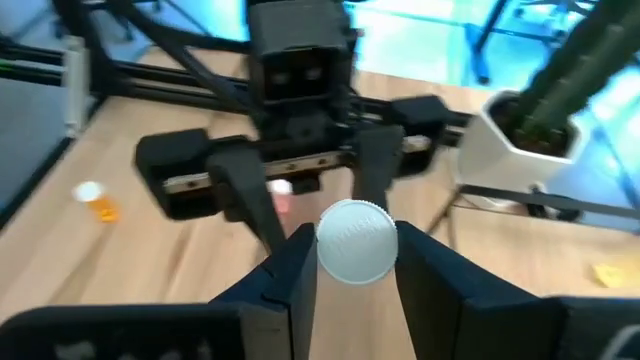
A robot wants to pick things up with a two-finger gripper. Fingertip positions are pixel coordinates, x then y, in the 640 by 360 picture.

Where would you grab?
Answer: [[80, 215], [117, 193]]

